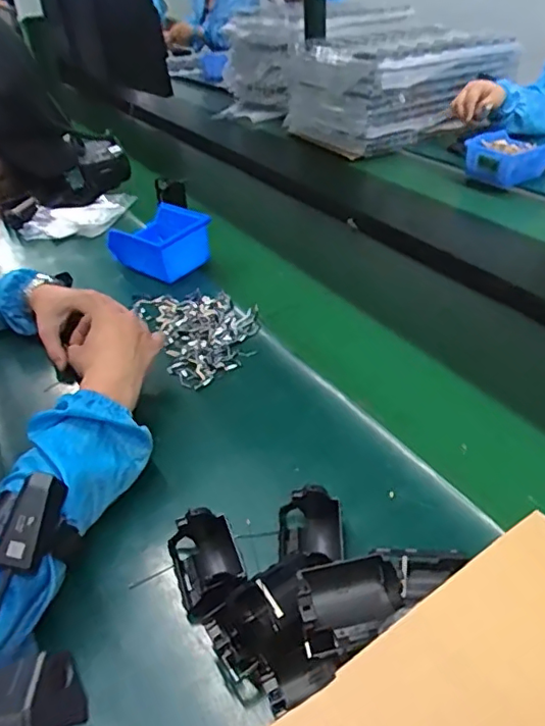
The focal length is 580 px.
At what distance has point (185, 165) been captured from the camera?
5.059ft

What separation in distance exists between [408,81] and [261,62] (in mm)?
614

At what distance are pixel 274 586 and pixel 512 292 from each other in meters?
0.573

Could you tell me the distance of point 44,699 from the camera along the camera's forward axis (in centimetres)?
22.7

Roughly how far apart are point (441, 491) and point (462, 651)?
209mm

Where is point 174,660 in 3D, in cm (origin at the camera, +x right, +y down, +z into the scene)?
(-7.3, 22.2, 43.0)

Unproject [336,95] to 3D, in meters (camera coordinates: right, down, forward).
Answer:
(0.147, -0.619, 1.333)

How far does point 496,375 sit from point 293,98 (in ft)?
3.264

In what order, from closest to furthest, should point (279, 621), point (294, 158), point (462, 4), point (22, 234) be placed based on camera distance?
point (279, 621), point (22, 234), point (294, 158), point (462, 4)

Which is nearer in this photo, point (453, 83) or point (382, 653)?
point (382, 653)

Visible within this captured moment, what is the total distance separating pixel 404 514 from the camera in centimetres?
51.5

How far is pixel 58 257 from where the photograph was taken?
1.043 m

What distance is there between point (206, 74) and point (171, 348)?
1.733 meters

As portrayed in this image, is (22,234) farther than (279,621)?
Yes

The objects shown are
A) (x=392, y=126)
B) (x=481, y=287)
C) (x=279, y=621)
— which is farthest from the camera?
(x=392, y=126)

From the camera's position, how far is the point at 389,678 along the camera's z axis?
31.5cm

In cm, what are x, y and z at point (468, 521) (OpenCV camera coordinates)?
(16.9, 13.6, 49.6)

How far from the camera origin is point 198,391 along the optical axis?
68.3 cm

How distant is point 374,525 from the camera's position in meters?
0.513

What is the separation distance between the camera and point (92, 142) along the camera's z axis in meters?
0.625

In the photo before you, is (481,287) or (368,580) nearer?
(368,580)

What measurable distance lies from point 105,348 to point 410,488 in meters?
0.335

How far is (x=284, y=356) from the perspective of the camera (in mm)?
697
